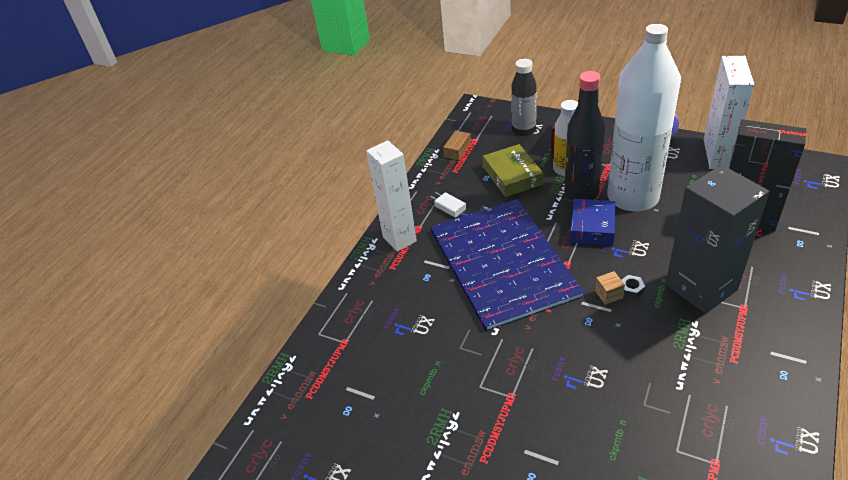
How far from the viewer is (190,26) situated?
11.578 ft

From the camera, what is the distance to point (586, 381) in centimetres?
95.1

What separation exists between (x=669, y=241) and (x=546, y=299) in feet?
0.788

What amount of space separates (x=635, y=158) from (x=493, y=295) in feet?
1.037

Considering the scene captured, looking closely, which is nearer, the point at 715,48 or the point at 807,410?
the point at 807,410

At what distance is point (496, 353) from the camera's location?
0.999 meters

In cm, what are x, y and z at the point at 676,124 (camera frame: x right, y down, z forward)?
(46.1, -21.1, 127.3)

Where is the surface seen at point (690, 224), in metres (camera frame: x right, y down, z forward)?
(0.363, -0.021, 0.949)

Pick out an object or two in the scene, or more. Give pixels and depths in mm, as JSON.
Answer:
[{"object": "block", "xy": [609, 287], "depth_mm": 1026}, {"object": "plug", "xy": [449, 204], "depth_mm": 1216}]

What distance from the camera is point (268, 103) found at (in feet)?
9.822

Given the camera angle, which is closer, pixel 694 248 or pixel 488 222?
pixel 694 248

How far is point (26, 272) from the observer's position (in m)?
2.377

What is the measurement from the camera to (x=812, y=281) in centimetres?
103.4

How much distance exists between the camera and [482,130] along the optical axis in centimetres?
138.8

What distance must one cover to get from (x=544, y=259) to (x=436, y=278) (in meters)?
0.174

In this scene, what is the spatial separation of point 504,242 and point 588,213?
146 millimetres

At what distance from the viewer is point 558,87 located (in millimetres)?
2858

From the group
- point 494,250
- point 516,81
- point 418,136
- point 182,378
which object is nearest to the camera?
point 494,250
